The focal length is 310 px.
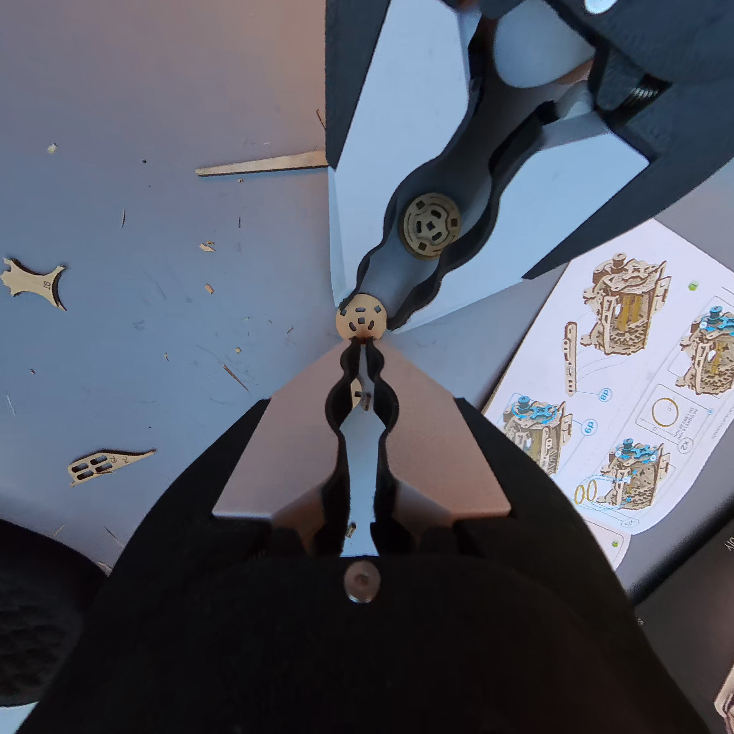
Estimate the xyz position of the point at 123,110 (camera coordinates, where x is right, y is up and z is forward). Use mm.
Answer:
(-99, 105, 126)

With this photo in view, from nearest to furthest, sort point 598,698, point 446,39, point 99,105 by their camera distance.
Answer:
point 598,698 → point 446,39 → point 99,105

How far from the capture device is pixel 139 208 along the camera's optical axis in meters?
0.136

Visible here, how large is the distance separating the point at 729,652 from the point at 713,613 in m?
0.017

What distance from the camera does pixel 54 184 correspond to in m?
0.132

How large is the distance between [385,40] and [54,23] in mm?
145

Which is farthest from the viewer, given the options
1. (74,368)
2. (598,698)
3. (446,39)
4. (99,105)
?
(74,368)

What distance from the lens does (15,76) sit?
120 mm

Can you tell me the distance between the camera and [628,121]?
0.068 metres

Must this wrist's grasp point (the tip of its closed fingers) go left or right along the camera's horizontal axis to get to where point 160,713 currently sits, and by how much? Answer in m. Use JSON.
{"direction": "left", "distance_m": 0.024}

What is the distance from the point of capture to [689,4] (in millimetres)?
52

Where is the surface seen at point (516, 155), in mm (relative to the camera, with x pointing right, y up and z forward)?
(39, 55, 81)

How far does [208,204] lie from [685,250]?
231mm

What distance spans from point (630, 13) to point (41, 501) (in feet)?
0.962

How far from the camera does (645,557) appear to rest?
0.686 ft

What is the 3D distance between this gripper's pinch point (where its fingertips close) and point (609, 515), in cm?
19.3

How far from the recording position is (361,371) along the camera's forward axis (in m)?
0.162

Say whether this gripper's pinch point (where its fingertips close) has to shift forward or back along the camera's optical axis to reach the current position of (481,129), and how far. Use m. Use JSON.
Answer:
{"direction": "back", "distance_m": 0.019}

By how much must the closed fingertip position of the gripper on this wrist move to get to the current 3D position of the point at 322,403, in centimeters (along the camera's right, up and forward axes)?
(-1.2, -2.4, -5.9)

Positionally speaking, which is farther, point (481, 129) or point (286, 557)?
point (481, 129)

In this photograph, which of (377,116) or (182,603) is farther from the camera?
(377,116)

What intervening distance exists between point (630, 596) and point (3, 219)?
421 millimetres

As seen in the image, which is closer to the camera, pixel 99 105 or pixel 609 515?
pixel 99 105

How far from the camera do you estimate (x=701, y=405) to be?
0.582ft

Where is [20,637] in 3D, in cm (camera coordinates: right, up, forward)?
(-19.8, -15.5, 17.6)

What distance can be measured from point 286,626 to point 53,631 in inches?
9.51

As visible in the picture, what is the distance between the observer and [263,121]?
13.0cm
